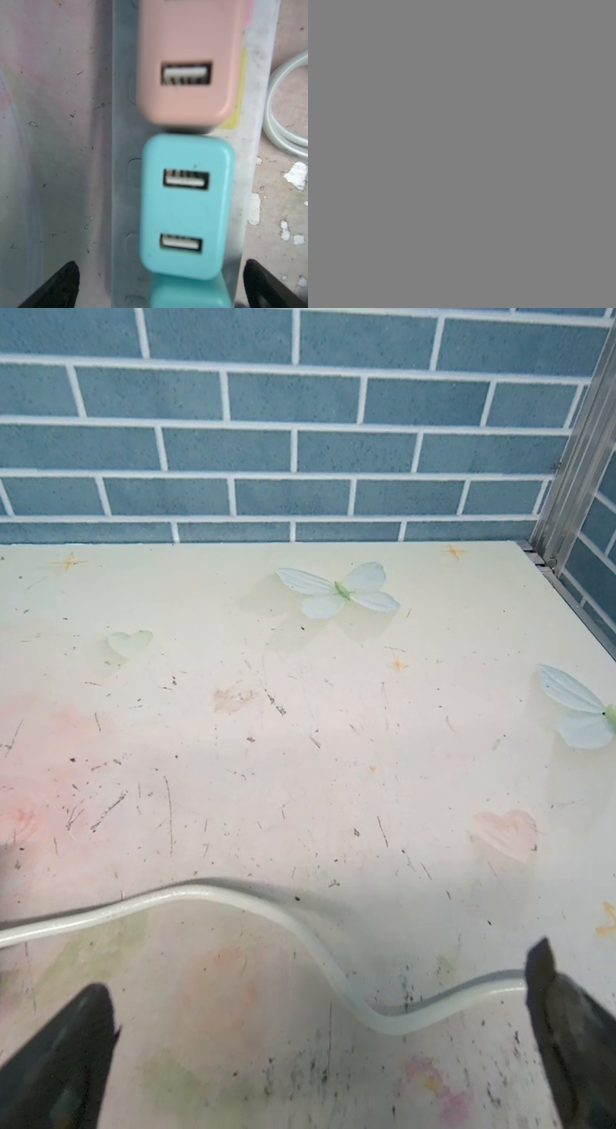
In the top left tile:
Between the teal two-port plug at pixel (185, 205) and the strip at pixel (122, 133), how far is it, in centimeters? 6 cm.
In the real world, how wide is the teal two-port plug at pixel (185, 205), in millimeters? 25 mm.
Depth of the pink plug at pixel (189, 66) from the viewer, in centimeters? 4 cm.
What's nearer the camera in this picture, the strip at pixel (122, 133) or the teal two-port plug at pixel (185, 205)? The teal two-port plug.
